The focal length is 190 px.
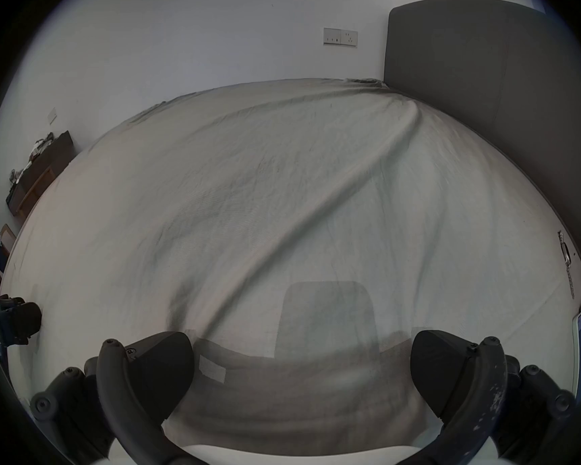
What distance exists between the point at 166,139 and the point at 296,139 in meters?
0.24

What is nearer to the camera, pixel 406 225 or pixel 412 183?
pixel 406 225

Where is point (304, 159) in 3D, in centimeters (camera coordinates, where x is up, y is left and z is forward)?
(6.9, -1.2, 17.1)

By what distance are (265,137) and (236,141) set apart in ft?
0.12

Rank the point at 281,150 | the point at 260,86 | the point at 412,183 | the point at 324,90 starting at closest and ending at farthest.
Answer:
1. the point at 412,183
2. the point at 281,150
3. the point at 324,90
4. the point at 260,86

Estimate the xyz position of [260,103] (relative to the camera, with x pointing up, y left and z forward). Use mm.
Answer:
(281, 69, 356)

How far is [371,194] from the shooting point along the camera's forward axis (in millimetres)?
135

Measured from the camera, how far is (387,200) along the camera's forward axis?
0.431 ft

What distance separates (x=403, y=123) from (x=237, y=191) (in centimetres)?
31.2

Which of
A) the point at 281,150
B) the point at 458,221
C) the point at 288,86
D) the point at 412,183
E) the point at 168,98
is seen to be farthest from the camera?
the point at 168,98

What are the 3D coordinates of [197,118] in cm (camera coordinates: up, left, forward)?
(24.6, 20.4, 33.7)

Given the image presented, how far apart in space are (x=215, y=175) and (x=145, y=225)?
0.250 ft

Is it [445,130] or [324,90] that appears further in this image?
[324,90]

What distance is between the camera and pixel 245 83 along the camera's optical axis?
2.552 feet

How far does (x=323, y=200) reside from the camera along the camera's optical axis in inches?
5.16

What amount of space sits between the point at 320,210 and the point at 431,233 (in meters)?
0.08

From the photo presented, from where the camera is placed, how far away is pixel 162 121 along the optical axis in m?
0.41

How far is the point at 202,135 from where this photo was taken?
249 millimetres

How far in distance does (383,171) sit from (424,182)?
0.138 ft

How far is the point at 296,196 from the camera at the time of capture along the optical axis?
0.442ft

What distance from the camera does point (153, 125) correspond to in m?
0.40

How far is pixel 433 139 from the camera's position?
0.23 meters

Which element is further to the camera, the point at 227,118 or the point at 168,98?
the point at 168,98
